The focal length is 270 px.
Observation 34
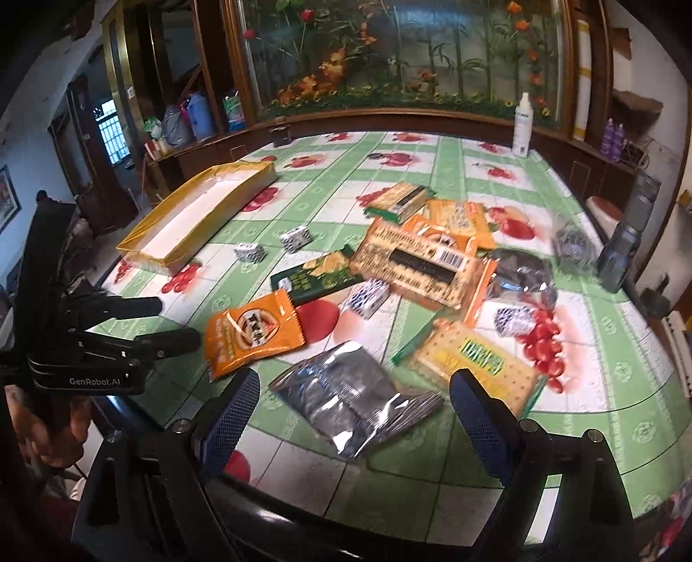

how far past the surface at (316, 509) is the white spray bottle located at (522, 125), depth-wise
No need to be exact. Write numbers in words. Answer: thirty-one centimetres
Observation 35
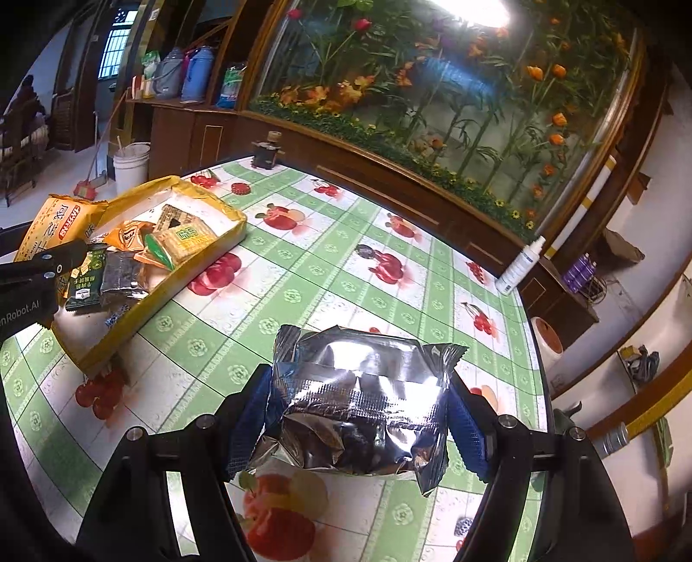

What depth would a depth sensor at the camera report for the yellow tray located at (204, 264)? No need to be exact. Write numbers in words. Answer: twenty-nine centimetres
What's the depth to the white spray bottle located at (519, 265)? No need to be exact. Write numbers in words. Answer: fifty-three centimetres
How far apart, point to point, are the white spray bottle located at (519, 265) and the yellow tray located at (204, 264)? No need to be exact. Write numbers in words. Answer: sixty-two centimetres
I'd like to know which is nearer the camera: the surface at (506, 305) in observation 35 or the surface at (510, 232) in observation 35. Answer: the surface at (506, 305) in observation 35
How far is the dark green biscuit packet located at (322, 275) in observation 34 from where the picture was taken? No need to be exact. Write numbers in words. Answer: twenty-five centimetres
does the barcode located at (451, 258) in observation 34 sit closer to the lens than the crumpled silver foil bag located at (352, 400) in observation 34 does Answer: no
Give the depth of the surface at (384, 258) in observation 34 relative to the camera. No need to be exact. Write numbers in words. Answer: twenty-three centimetres
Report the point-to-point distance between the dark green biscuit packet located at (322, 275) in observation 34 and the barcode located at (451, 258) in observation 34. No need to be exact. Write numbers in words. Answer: twelve centimetres
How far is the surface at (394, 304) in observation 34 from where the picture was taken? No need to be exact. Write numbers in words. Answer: twenty-three centimetres
